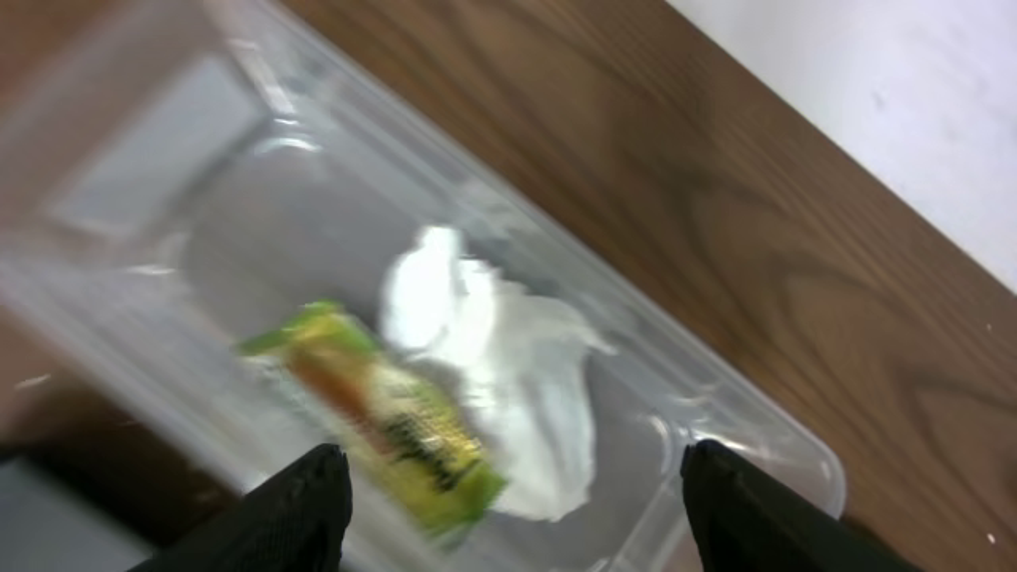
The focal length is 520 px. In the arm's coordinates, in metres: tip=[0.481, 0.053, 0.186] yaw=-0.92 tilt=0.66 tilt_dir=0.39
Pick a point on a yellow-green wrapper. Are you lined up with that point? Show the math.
Yellow-green wrapper: at (393, 421)
Where the gripper would land if lowered straight down: (447, 416)
Error right in the picture ~ -0.024 m
Error up in the picture ~ -0.003 m
Picture right, in the arm's axes = (cos(yaw), sin(yaw)) = (cos(-0.92), sin(-0.92)) = (0.606, -0.796)
Picture up, in the arm's axes = (-sin(yaw), cos(yaw)) = (0.796, 0.606)
Move = error right * picture right + error up * picture up = -0.024 * (0.606, -0.796) + (-0.003) * (0.796, 0.606) = (-0.017, 0.017) m
New position = tip + move = (0.481, 0.053) + (-0.017, 0.017) = (0.464, 0.070) m
Distance to move = sqrt((-0.017)**2 + 0.017**2) = 0.024 m
Lined up (within 0.02 m)? 0.024 >= 0.02, so no
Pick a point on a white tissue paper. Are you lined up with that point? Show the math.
White tissue paper: at (464, 320)
Where the gripper would land if lowered straight down: (447, 416)
Error right in the picture ~ 0.008 m
Error up in the picture ~ 0.045 m
Picture right, in the arm's axes = (cos(yaw), sin(yaw)) = (cos(-0.92), sin(-0.92)) = (0.606, -0.796)
Picture up, in the arm's axes = (-sin(yaw), cos(yaw)) = (0.796, 0.606)
Move = error right * picture right + error up * picture up = 0.008 * (0.606, -0.796) + 0.045 * (0.796, 0.606) = (0.041, 0.021) m
New position = tip + move = (0.481, 0.053) + (0.041, 0.021) = (0.522, 0.074) m
Distance to move = sqrt(0.041**2 + 0.021**2) = 0.046 m
Lined up (within 0.02 m)? 0.046 >= 0.02, so no
